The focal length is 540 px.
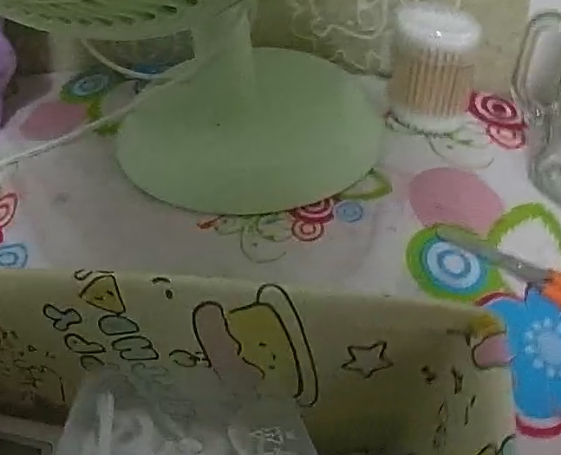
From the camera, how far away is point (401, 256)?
10.82 inches

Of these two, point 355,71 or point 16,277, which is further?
point 355,71

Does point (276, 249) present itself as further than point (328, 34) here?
No

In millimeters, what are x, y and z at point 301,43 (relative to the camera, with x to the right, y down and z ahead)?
(21, -149, 415)

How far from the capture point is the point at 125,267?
274mm

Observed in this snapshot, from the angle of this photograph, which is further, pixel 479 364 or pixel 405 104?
pixel 405 104

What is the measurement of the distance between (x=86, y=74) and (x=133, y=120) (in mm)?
128

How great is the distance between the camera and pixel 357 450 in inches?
6.65

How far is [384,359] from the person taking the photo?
14.0 cm

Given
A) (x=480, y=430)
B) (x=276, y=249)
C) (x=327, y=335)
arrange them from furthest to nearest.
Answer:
(x=276, y=249) > (x=327, y=335) > (x=480, y=430)

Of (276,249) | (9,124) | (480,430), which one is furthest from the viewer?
(9,124)

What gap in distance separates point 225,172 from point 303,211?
0.050m

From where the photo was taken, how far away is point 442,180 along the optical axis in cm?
31.8

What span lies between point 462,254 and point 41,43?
0.388 meters

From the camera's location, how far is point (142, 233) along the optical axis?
0.292m

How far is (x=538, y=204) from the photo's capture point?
306 millimetres

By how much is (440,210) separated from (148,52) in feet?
0.900

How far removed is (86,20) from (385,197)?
0.186m

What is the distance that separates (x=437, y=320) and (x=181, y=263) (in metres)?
0.169

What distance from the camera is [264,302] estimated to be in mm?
135

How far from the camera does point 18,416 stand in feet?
0.627

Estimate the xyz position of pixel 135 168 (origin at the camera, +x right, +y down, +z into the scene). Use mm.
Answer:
(-89, -38, 324)

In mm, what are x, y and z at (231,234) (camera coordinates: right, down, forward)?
(-26, 4, 288)
